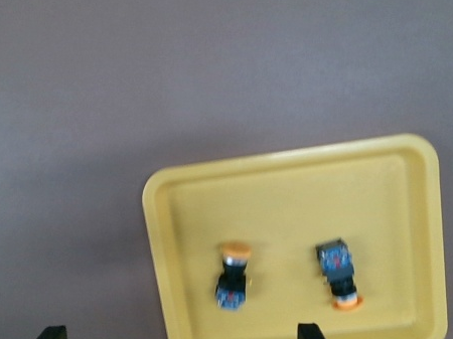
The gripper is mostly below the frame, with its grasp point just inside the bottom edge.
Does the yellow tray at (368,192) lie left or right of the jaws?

Going by the photo, right.

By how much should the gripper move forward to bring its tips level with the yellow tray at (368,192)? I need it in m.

0.297 m or so.

